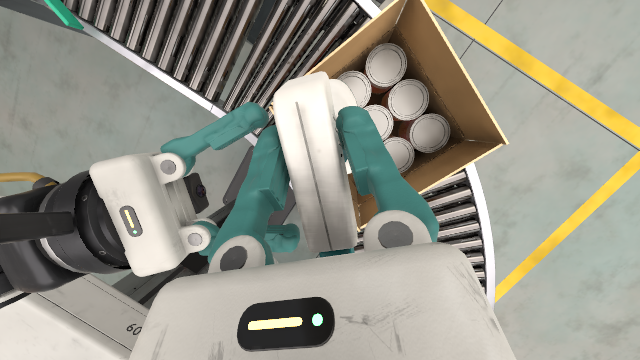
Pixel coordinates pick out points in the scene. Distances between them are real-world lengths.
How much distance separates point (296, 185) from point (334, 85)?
156 mm

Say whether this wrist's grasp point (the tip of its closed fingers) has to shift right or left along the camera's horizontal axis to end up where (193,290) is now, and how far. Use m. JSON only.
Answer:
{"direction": "left", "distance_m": 0.027}

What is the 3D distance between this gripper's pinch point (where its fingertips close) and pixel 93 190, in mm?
129

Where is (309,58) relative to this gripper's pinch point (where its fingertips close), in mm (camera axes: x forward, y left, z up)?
(522, 27, 313)

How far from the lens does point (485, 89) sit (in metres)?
1.348

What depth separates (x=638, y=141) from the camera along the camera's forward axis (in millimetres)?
1311

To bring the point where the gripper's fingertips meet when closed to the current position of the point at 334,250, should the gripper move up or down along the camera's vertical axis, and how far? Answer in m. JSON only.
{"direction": "down", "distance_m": 0.057}

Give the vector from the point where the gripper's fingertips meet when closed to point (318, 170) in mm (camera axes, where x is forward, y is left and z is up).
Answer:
(-22, -2, -19)

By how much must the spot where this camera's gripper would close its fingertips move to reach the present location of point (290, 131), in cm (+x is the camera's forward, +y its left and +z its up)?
(-2.4, 1.0, -0.3)

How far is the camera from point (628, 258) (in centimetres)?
146.4

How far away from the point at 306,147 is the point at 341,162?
0.017 meters

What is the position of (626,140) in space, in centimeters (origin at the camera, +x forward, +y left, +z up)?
(131.8, -174.0, 22.4)

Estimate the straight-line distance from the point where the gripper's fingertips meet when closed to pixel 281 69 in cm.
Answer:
62.0

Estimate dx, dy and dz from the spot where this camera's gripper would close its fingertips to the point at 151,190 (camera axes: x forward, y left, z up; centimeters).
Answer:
(1.6, 9.7, -2.9)

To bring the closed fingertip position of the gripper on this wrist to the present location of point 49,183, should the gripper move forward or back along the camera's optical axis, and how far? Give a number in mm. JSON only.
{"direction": "forward", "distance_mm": 26}

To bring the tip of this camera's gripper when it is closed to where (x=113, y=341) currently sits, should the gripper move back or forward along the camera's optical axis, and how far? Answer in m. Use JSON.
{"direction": "forward", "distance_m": 0.227}

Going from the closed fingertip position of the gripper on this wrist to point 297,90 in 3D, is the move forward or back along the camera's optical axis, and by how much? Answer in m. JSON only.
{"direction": "back", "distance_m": 0.023}

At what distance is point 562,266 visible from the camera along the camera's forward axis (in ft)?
5.013

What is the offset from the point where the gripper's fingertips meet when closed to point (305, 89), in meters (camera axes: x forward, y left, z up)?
(-0.025, 0.004, 0.014)
